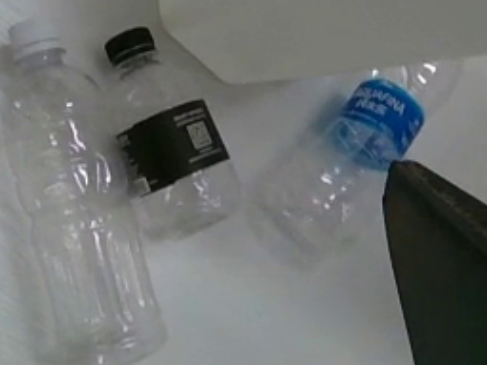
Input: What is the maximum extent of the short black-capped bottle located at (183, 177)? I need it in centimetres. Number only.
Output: 13.5
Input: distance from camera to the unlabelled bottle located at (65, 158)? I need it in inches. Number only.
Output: 16.7
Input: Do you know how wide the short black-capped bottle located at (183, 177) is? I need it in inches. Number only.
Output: 2.3
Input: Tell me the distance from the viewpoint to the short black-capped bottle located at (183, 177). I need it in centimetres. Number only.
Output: 45.2
